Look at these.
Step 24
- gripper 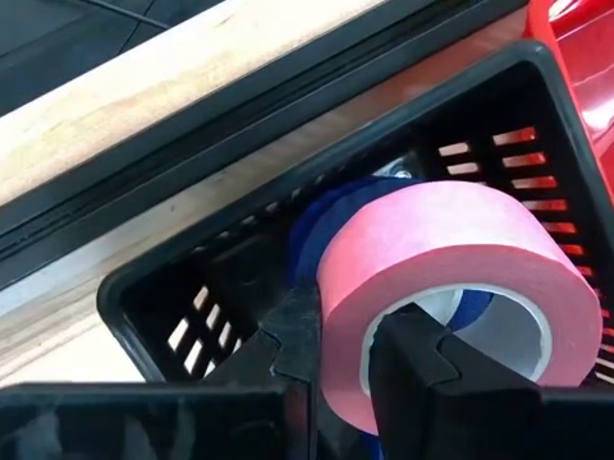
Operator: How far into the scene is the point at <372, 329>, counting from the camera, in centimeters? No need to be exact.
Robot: It's about 9 cm away.
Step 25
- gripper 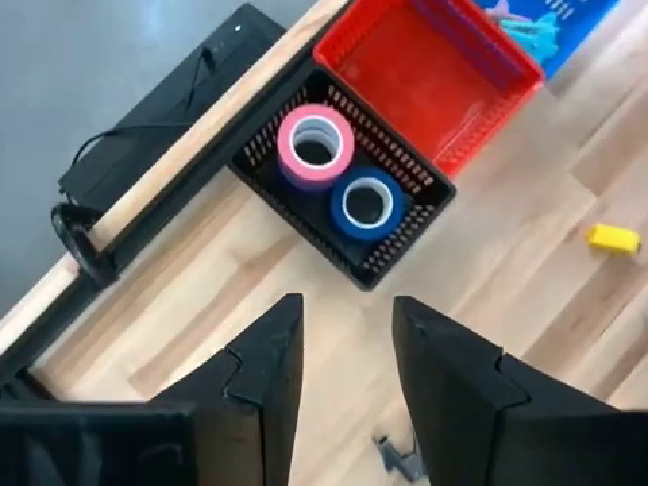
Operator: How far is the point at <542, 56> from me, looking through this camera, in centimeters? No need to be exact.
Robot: That's 38 cm.
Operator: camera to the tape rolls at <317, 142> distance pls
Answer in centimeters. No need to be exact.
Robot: That's 39 cm.
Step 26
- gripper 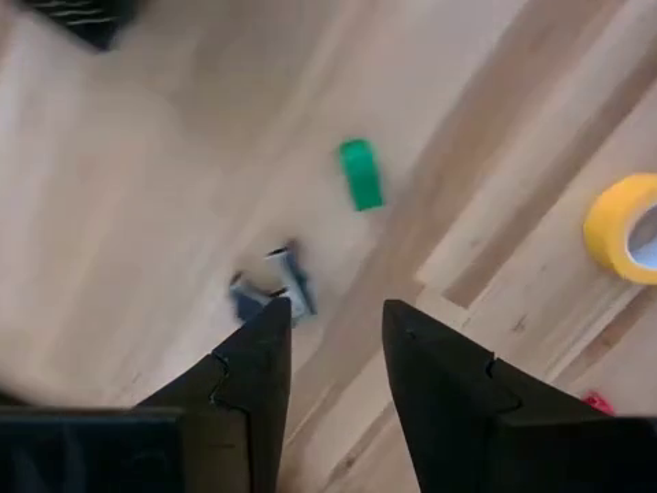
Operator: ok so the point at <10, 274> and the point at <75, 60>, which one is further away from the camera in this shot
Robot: The point at <10, 274> is deeper.
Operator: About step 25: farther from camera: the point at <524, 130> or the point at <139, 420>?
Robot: It would be the point at <524, 130>.
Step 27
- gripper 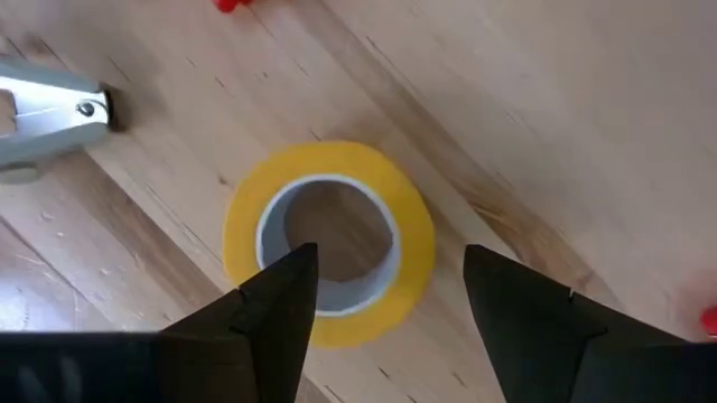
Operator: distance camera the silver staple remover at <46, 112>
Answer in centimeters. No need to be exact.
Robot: About 12 cm.
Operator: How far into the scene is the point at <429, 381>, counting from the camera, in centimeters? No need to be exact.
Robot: The camera is 14 cm from the point at <429, 381>.
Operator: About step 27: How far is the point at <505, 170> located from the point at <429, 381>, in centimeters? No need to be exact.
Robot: Roughly 8 cm in a straight line.
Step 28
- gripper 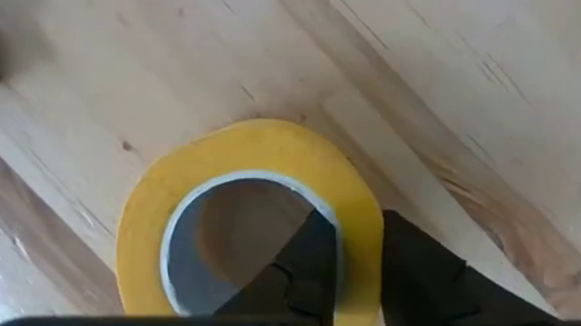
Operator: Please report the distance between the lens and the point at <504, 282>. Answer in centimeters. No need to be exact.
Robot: 12 cm, roughly.
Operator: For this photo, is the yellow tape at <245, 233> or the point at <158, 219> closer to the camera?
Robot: The point at <158, 219> is nearer.
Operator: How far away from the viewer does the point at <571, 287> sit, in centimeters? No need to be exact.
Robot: Looks like 12 cm.
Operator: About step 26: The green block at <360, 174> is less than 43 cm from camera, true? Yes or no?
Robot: Yes
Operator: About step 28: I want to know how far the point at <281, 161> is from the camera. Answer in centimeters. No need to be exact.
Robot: 9 cm, roughly.
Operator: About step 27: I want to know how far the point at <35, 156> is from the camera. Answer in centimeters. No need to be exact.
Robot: Roughly 12 cm.
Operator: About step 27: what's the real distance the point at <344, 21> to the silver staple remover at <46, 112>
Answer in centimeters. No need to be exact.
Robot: About 10 cm apart.
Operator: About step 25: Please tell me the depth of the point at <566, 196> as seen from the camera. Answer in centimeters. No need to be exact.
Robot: I'd estimate 42 cm.
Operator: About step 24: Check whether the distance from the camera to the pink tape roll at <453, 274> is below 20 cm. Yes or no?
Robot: Yes
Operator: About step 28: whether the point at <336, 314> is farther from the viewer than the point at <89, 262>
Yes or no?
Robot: No
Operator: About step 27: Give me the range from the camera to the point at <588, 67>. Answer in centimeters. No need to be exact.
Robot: It's roughly 12 cm from the lens.
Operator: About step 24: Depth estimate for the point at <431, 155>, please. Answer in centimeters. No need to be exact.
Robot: I'd say 14 cm.
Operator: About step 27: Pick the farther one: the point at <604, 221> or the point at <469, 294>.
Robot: The point at <604, 221> sits farther back.
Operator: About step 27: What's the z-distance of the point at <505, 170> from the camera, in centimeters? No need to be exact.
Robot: 12 cm from the camera.
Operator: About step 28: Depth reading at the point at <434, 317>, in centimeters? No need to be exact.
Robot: The depth is 6 cm.
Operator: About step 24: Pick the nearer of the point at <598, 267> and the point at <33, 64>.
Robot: The point at <598, 267> is nearer the lens.
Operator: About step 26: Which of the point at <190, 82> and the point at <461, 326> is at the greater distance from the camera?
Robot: The point at <461, 326> sits farther back.
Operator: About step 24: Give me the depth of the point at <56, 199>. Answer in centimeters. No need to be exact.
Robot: Roughly 11 cm.
